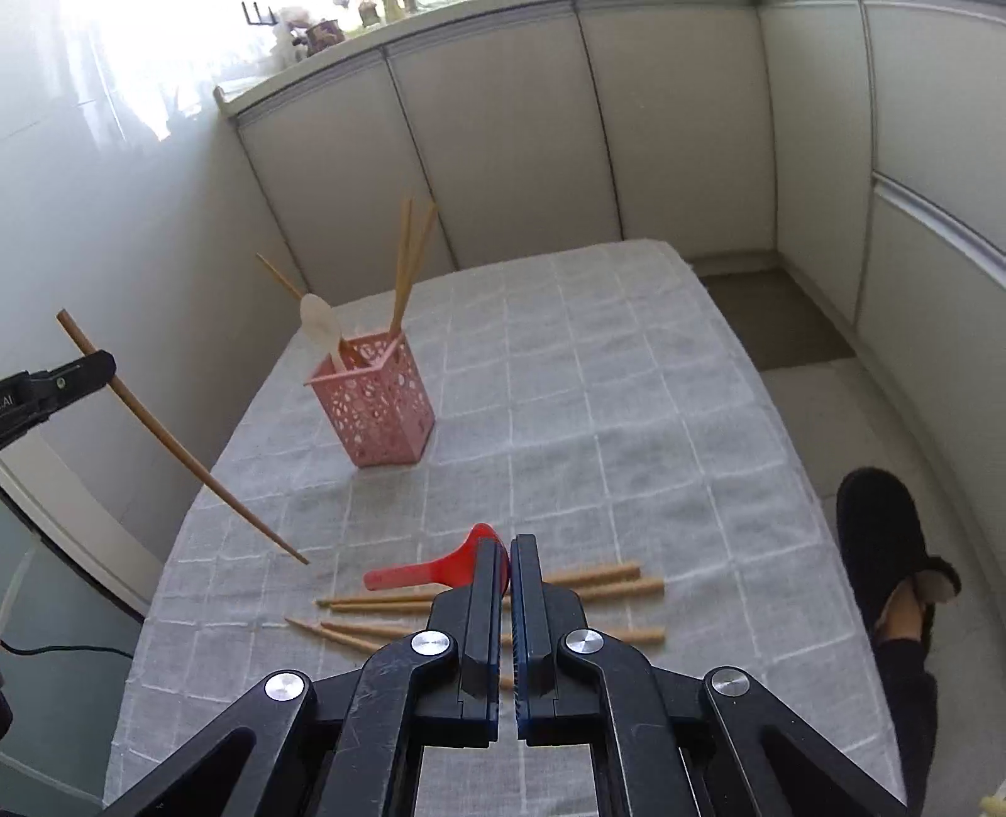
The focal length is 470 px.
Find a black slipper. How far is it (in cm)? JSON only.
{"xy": [881, 543], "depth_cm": 38.6}
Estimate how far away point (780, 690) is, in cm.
19.4
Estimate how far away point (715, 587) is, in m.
0.252
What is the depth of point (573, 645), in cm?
6.5
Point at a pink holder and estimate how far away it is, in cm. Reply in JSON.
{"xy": [378, 410], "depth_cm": 36.6}
